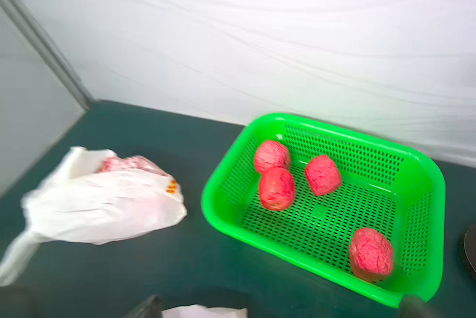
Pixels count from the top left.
**Question:** Where in the image do you see the green perforated plastic basket, and how far from the camera (in cm)?
**Answer:** (x=428, y=193), 42.5 cm

